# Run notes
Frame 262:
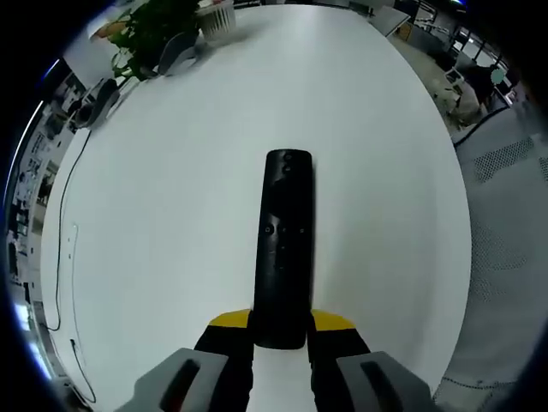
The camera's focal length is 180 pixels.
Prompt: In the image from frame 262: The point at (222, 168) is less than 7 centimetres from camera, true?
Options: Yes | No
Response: No

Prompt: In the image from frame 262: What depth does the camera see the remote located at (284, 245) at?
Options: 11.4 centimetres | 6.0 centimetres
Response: 11.4 centimetres

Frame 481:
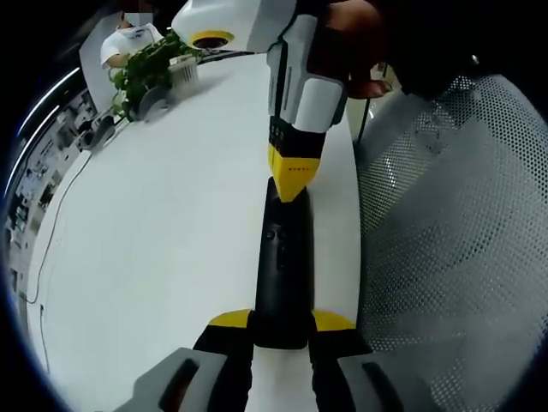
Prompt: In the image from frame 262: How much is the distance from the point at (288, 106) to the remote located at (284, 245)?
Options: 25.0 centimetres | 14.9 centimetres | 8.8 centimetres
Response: 14.9 centimetres

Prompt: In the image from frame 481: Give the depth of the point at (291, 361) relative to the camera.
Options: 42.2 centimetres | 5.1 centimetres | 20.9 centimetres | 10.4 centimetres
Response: 10.4 centimetres

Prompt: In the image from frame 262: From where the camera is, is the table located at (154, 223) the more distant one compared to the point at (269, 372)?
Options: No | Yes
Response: Yes

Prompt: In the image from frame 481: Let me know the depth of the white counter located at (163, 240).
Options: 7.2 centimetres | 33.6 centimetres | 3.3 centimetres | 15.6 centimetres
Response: 15.6 centimetres

